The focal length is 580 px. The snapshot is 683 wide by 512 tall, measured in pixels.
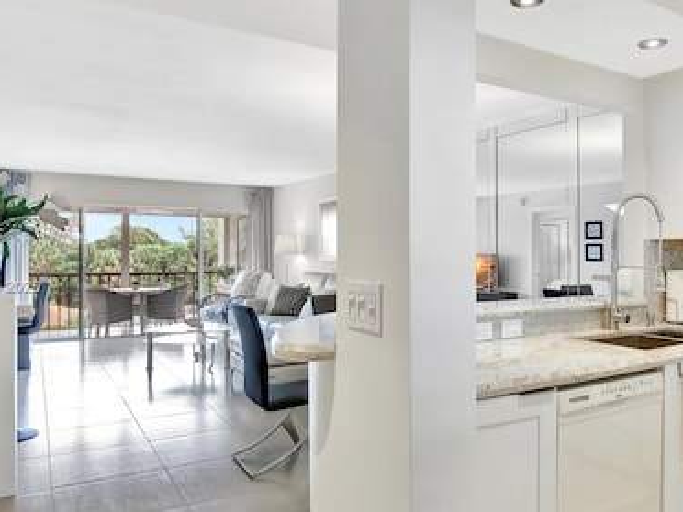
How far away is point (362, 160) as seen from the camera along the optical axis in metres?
1.55

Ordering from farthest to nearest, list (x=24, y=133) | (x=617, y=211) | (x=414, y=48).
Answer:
(x=24, y=133)
(x=617, y=211)
(x=414, y=48)

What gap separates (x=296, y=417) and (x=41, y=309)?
2539mm

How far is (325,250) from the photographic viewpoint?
328 inches

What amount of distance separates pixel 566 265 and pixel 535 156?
2.47ft

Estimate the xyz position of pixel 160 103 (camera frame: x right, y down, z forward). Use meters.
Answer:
(-1.38, -1.17, 4.71)

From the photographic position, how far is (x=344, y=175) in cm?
164

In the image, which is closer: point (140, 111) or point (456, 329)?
point (456, 329)

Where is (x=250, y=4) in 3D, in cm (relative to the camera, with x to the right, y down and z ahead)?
(-32, -90, 218)

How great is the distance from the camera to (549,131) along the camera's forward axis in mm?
3599

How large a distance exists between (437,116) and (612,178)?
2.37 m

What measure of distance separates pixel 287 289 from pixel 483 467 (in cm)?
574

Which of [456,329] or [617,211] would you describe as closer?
[456,329]

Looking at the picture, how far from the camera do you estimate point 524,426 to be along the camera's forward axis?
1699 mm

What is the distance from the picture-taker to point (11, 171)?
826 centimetres

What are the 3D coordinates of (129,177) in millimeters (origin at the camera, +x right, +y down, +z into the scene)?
(-3066, -1132, 8880)

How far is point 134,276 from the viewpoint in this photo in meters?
9.19

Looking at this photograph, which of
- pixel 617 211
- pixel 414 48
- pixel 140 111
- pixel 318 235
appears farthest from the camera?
pixel 318 235

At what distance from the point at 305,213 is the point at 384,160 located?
7464 mm

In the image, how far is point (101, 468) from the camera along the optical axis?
347 cm

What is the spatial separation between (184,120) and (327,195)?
10.6 ft

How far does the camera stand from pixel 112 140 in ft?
20.3

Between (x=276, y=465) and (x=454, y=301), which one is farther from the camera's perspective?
(x=276, y=465)
